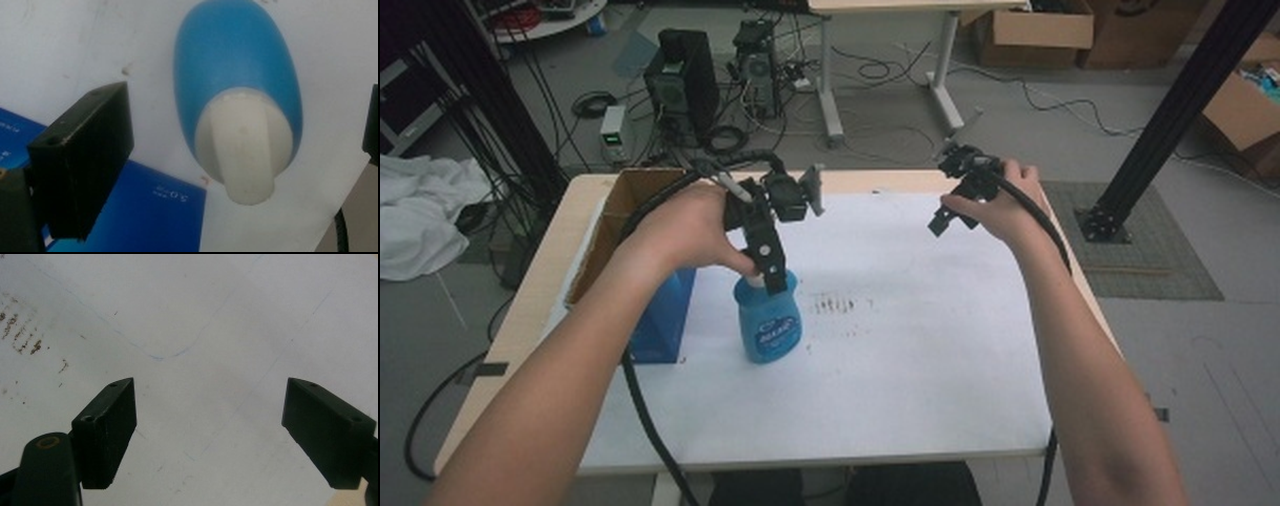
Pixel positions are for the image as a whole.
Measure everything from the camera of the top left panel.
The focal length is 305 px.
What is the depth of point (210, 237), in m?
0.33
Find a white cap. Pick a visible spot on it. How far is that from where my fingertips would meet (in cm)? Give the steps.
Where the fingertips would meet: at (244, 109), depth: about 11.4 cm
White cap: at (244, 146), depth: about 9.2 cm
Ahead = object depth - fingertip depth = 9.2 - 11.4 = -2.2 cm
Right of the fingertips: about -0.2 cm
Down from the fingertips: about 1.0 cm
Distance = sqrt(ahead^2 + right^2 + down^2) = sqrt((-2.2)^2 + (-0.2)^2 + 1.0^2) = 2.4 cm
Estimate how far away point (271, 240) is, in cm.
33.1
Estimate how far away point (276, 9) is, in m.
0.27
